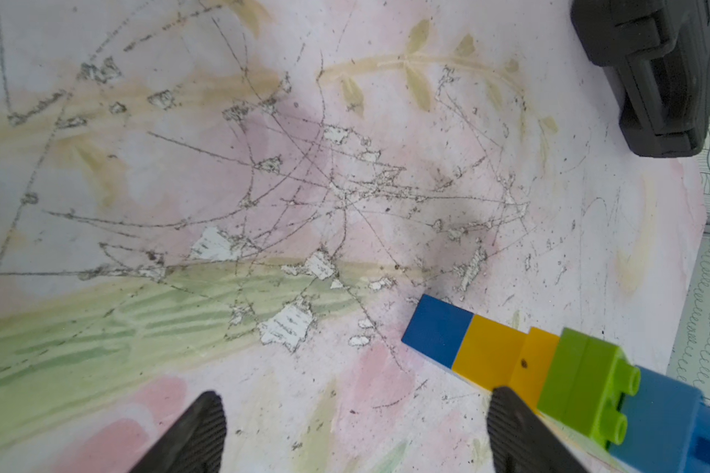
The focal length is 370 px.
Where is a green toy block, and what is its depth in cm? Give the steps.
Position in the image: (580, 379)
Opposite edges: (577, 430), (607, 342)
Size in pixels = sqrt((607 - 577)^2 + (430 - 342)^2) = 93 px
Physical size ≈ 3.1 cm
Distance from the camera = focal length * physical size / size in pixels = 370 * 3.1 / 93 = 12.3 cm
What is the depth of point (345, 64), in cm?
18.7
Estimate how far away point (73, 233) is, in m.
0.126
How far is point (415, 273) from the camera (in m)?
0.233
